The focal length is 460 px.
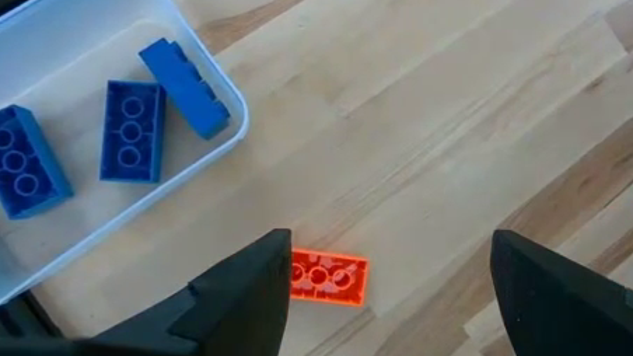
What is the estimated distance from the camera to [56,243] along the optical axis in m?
0.311

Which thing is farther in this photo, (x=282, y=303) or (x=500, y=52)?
(x=500, y=52)

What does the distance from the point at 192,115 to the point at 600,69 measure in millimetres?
319

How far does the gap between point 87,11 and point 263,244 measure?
27.0 cm

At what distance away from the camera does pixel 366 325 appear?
1.057 feet

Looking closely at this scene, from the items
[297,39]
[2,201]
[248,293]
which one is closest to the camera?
[248,293]

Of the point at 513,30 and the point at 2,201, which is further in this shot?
the point at 513,30

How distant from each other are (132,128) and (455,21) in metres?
0.246

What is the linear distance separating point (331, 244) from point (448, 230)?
8.8 cm

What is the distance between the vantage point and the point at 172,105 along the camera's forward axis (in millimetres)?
323

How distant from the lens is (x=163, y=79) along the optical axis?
0.952 ft

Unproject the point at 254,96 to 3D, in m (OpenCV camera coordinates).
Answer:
(-0.043, -0.058, 0.326)

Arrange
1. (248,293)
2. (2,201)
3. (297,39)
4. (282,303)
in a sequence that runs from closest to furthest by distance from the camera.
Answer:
1. (248,293)
2. (282,303)
3. (2,201)
4. (297,39)

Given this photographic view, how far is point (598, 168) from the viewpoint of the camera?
1.128 feet

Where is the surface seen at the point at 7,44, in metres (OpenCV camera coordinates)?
(-0.179, -0.078, 0.279)

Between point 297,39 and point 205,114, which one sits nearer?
point 205,114

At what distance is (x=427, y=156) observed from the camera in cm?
33.4

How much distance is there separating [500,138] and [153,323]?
0.325 m

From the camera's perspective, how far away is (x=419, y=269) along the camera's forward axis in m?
0.328

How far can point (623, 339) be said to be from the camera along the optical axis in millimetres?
60

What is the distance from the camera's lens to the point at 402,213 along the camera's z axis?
0.329 meters

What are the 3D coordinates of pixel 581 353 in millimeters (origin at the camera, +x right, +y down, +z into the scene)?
(43, 28, 69)

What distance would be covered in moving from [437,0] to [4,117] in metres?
0.305
